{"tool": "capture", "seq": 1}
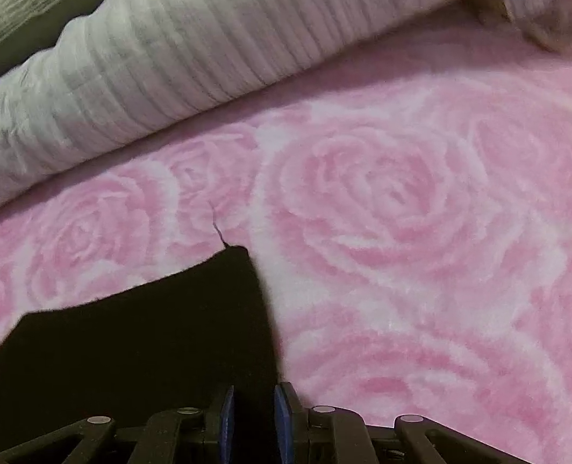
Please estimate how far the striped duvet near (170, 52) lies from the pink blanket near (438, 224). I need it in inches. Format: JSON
{"answer_in": 9.3}
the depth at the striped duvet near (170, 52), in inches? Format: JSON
{"answer_in": 11.3}
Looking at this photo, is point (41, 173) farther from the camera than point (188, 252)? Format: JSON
{"answer": true}
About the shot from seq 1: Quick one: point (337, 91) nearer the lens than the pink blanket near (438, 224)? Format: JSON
{"answer": false}
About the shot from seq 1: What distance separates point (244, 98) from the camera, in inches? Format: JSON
{"answer_in": 12.9}
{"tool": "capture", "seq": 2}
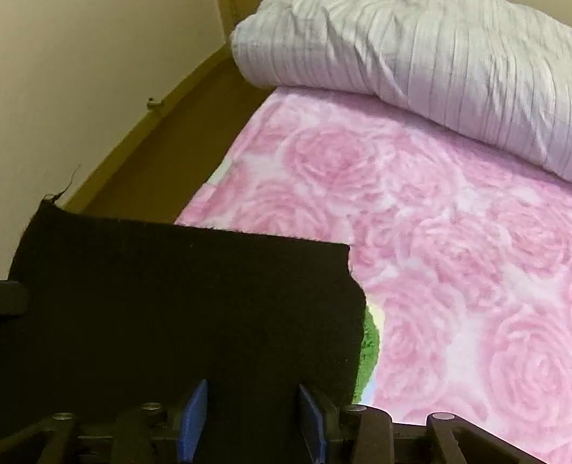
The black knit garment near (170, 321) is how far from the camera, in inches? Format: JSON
{"answer_in": 6.5}
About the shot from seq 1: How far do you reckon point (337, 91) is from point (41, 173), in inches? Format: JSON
{"answer_in": 11.2}
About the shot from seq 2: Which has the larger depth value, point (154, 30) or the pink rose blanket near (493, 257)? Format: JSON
{"answer": "point (154, 30)"}
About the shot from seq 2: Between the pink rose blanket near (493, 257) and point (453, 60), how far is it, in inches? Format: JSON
{"answer_in": 10.6}
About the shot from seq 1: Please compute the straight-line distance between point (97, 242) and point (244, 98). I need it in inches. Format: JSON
{"answer_in": 6.7}
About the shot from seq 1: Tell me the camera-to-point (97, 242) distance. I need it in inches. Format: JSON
{"answer_in": 10.6}
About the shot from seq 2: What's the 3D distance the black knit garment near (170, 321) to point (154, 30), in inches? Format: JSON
{"answer_in": 64.6}
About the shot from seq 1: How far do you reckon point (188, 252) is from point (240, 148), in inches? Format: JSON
{"answer_in": 3.6}
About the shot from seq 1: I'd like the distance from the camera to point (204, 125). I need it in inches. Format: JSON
{"answer_in": 12.6}
